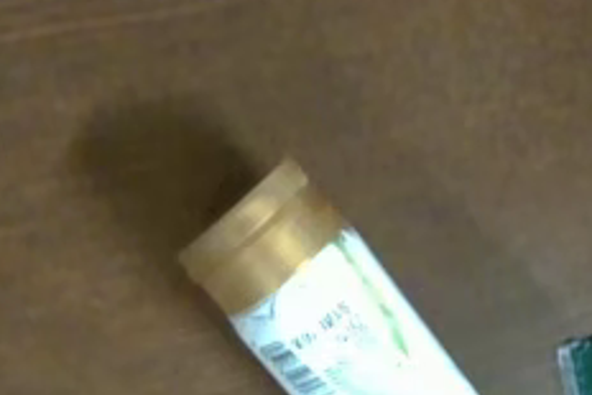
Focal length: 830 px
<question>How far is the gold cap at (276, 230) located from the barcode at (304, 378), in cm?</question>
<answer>4.7 centimeters</answer>
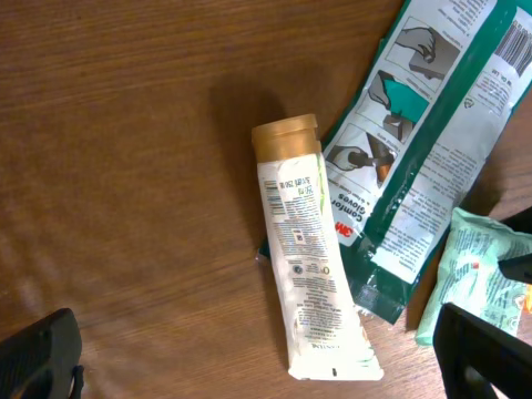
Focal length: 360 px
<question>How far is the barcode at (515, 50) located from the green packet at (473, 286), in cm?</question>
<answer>19.9 centimeters</answer>
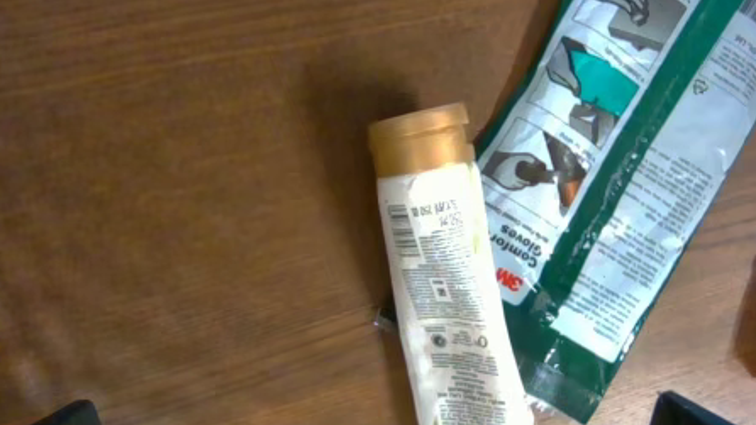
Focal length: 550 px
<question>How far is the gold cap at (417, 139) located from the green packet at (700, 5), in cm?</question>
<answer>17.9 centimeters</answer>
